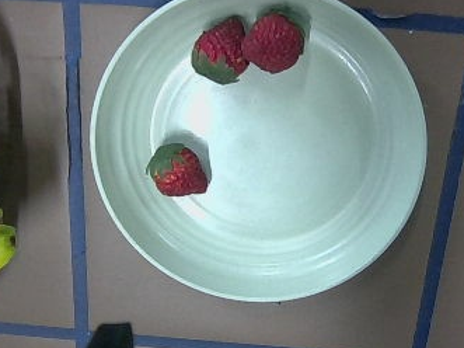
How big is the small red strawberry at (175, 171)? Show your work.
Physical size ≈ 3.2 cm
Opposite edges: (163, 146), (187, 194)
Size in the image = √((187 - 163)² + (194 - 146)²) = 54 px
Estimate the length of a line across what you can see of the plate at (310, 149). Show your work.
Physical size ≈ 19.5 cm
Opposite edges: (90, 141), (425, 141)
Size in the image = 425 - 90 = 335 px
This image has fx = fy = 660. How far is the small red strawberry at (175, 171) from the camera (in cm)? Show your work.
Depth = focal length · physical size / size in the image = 660 · 3.2 / 54 = 39.1 cm
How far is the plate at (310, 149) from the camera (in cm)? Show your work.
Depth = focal length · physical size / size in the image = 660 · 19.5 / 335 = 38.4 cm
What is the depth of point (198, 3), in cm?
35.3
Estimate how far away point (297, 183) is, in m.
0.409
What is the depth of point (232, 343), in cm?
46.4
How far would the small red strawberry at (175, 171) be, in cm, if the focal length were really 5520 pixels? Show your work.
Depth = focal length · physical size / size in the image = 5520 · 3.2 / 54 = 327.1 cm
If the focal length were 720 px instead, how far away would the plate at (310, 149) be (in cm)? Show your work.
Depth = focal length · physical size / size in the image = 720 · 19.5 / 335 = 41.9 cm
